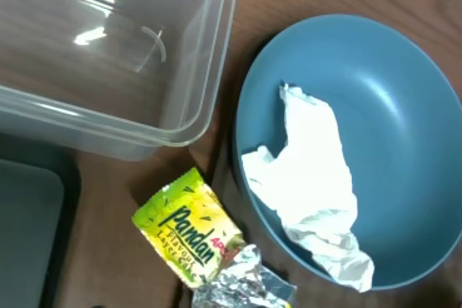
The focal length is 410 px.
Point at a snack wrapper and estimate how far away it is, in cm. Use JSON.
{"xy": [183, 222], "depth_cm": 27.1}
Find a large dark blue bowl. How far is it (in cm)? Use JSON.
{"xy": [338, 55], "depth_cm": 33.3}
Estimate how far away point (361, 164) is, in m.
0.340
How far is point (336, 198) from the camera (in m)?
0.309
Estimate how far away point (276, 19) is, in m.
0.346
